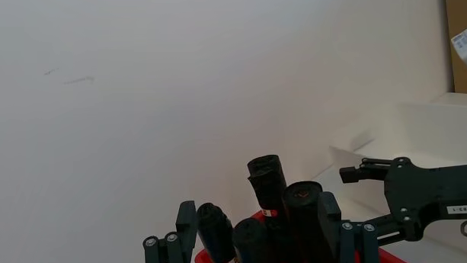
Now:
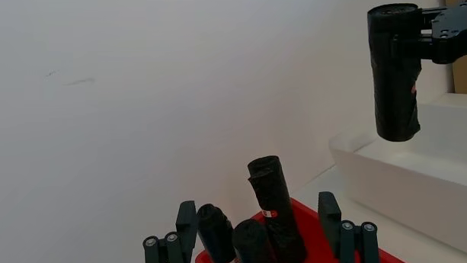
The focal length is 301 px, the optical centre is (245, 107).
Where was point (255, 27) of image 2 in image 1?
[255, 25]
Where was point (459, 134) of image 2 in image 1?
[459, 133]
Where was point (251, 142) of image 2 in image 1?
[251, 141]
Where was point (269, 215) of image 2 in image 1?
[269, 214]
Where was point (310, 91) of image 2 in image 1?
[310, 90]
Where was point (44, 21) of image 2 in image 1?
[43, 19]
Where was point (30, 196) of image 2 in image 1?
[28, 194]
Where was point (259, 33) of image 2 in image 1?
[259, 31]
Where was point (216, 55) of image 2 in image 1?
[216, 53]
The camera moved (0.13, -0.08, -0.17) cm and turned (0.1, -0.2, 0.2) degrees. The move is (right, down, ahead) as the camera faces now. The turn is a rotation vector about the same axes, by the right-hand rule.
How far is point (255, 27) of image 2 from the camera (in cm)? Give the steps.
Match in image 1: (255, 25)
Lens distortion: small
Without the rotation = (255, 25) rotated by (-0.1, 0.2, -0.2) degrees = (256, 26)
Parallax in x = 256 - 255 = 1 px, too small to triangulate
Estimated depth ≈ 54.2 cm
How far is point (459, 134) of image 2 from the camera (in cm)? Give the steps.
Match in image 1: (459, 133)
Lens distortion: small
Without the rotation = (459, 133) rotated by (-0.1, 0.2, -0.2) degrees = (461, 133)
Parallax in x = 461 - 459 = 2 px, too small to triangulate
Estimated depth ≈ 50.4 cm
